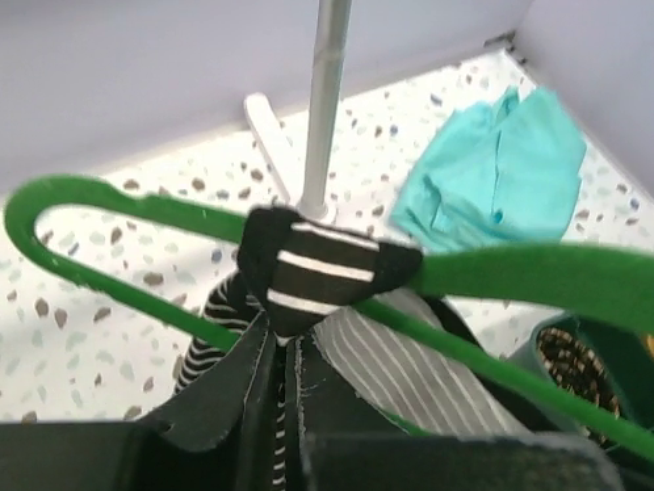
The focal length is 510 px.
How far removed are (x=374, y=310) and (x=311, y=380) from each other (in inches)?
2.71

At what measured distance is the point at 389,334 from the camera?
0.163 m

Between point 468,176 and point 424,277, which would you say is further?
point 468,176

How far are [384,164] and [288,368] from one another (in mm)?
575

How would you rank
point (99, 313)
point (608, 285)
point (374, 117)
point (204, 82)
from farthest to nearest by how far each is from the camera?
1. point (374, 117)
2. point (204, 82)
3. point (99, 313)
4. point (608, 285)

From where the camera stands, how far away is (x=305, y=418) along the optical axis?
7.6cm

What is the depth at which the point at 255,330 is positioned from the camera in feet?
0.410

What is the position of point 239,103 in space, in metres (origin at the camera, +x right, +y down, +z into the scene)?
(-0.113, -0.184, 0.657)

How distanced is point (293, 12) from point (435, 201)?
10.79 inches

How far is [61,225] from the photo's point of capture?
55.8 centimetres

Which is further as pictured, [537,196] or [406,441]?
[537,196]

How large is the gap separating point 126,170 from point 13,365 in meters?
0.248

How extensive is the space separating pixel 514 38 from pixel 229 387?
0.906m

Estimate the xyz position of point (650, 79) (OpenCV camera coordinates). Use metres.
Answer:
(0.426, -0.219, 0.677)

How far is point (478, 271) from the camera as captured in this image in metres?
0.129

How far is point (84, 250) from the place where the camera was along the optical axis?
546 mm

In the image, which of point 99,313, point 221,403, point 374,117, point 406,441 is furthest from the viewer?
point 374,117

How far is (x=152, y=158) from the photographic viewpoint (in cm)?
61.8

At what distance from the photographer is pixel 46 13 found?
1.457 feet

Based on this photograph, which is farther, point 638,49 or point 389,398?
point 638,49

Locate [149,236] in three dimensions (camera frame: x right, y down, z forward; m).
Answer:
(-0.198, -0.009, 0.564)

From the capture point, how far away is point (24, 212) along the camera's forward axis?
0.599ft

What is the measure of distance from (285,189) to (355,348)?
1.471 feet
